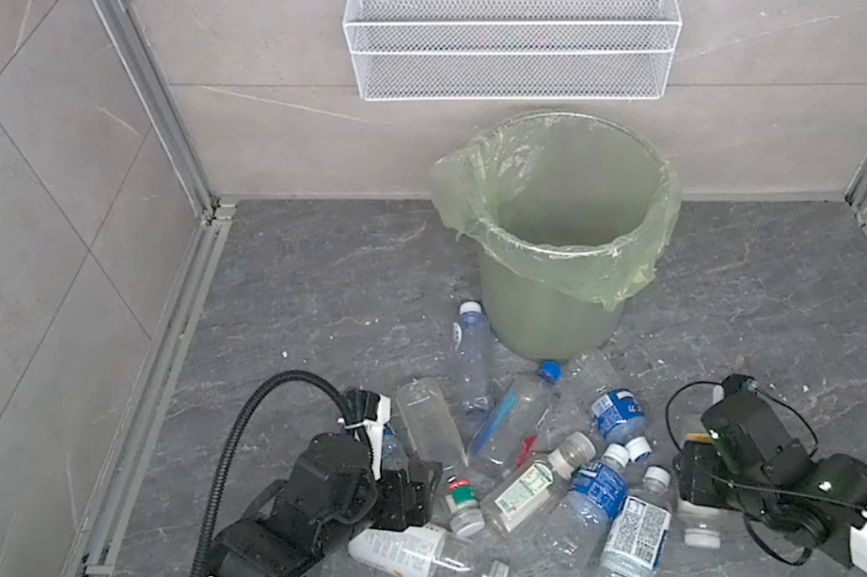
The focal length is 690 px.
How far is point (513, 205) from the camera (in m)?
1.021
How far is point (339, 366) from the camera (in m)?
1.022
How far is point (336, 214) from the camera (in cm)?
121.3
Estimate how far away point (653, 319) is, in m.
1.075
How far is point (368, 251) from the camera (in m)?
1.158
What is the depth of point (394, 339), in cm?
104.5
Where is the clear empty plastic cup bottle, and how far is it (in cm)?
(432, 415), 96.1 cm
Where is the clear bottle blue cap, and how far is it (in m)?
(519, 406), 0.957 m
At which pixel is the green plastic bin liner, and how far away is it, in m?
(563, 194), 0.981 m
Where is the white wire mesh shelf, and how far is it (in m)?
(438, 46), 0.952 m
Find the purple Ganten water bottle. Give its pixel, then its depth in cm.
(473, 342), 102.8 cm
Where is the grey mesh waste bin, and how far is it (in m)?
(543, 319), 0.971 m
